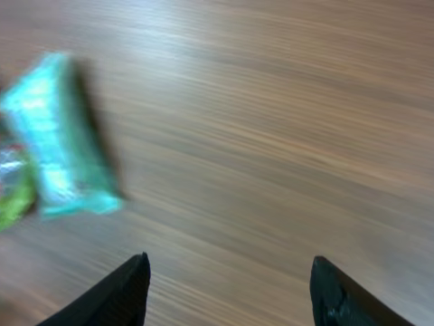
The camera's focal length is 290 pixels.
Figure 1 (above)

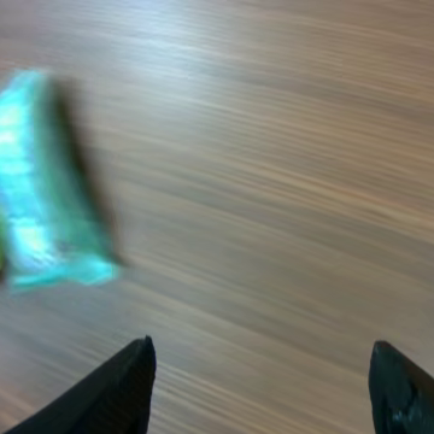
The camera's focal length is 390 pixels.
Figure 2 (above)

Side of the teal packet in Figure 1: left.
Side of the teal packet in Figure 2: left.
